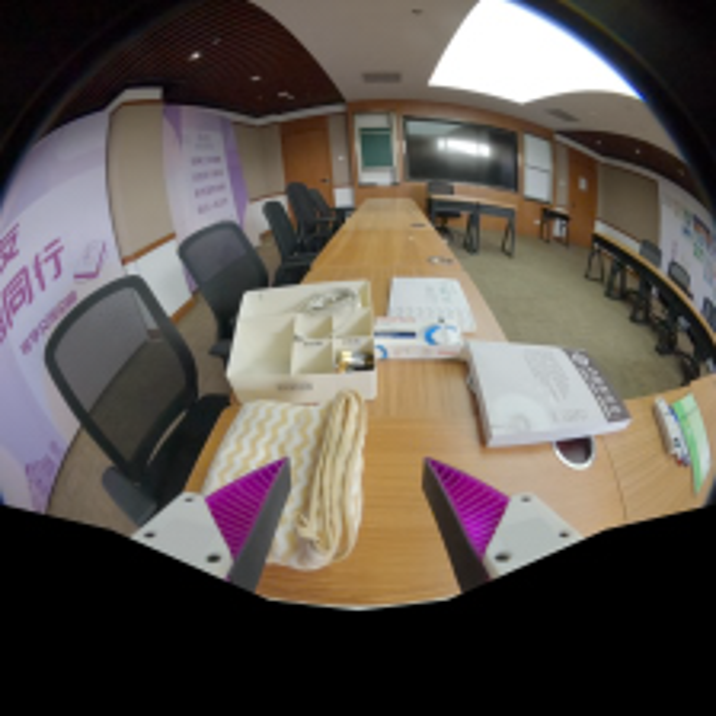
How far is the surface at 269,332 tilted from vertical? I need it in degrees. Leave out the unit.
9

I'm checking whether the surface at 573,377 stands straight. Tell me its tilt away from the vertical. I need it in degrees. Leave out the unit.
88

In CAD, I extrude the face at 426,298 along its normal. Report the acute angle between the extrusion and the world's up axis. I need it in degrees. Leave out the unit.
3

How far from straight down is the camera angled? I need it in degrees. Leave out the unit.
52

